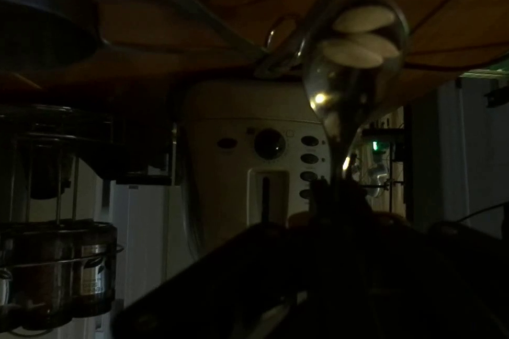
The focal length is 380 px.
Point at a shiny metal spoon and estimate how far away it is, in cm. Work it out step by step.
Location: (341, 87)
Opposite edges: (304, 63), (376, 100)
Apparent size = √((376 - 304)² + (100 - 63)²) = 81 px
Physical size ≈ 2.9 cm
Distance = focal length · physical size / apparent size = 380 · 2.9 / 81 = 13.6 cm
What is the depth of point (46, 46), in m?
0.186
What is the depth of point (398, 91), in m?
0.357
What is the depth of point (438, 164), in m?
2.172
